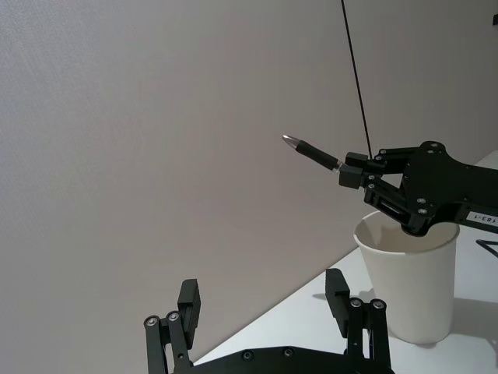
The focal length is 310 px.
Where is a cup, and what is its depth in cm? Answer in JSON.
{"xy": [410, 269], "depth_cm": 25.6}
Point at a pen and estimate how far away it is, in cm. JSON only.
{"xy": [306, 149], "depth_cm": 27.5}
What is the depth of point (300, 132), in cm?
39.5
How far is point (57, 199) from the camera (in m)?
0.267
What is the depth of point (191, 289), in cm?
16.0
